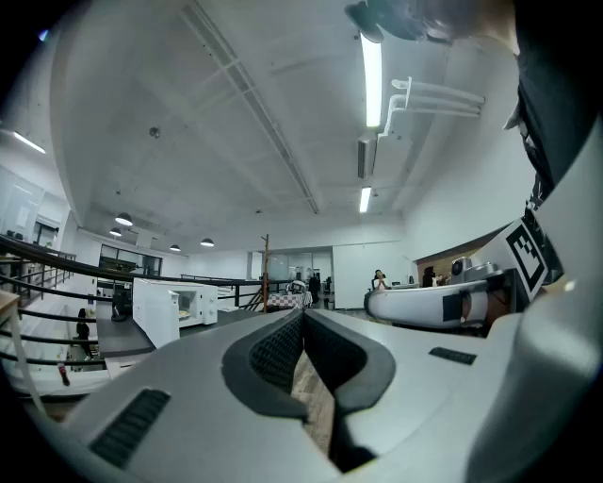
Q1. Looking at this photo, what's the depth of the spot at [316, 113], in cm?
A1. approximately 178.7 cm

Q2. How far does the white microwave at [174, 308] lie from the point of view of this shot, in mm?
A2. approximately 325 mm

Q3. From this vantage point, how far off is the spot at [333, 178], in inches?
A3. approximately 132.6 in

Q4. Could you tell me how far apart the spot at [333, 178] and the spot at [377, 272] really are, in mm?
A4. approximately 2705 mm

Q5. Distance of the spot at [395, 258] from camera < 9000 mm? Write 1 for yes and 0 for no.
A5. 1

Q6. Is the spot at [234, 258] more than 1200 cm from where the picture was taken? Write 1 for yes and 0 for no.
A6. 0

